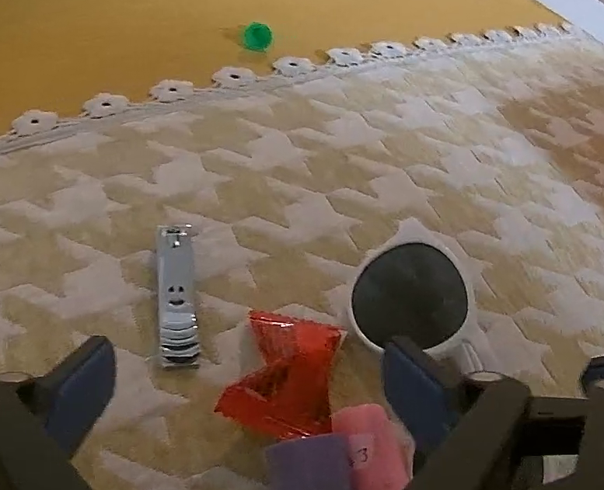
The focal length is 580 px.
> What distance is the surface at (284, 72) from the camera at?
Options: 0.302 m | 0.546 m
0.302 m
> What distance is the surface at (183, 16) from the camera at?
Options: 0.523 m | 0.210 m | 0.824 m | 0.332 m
0.332 m
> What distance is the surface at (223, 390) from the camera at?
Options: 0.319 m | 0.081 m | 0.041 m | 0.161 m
0.161 m
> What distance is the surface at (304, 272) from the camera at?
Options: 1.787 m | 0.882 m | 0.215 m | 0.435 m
0.215 m
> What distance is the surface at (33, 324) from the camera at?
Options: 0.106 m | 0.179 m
0.179 m
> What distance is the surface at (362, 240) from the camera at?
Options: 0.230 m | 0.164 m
0.230 m
